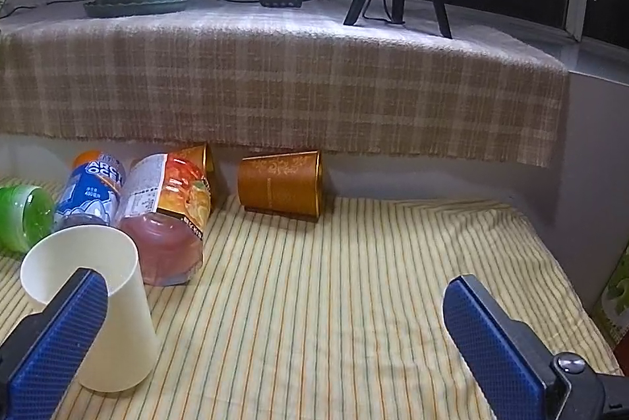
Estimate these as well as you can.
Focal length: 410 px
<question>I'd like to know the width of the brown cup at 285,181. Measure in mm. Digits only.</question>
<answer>61</answer>
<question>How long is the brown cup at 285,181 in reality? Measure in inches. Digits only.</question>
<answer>3.4</answer>
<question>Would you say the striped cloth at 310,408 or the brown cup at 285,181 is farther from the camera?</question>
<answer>brown cup</answer>
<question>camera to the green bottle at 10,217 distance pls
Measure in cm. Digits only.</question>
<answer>31.2</answer>
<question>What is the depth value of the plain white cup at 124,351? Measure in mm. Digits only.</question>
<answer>212</answer>
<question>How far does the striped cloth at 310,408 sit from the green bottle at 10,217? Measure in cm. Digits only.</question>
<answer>29.7</answer>
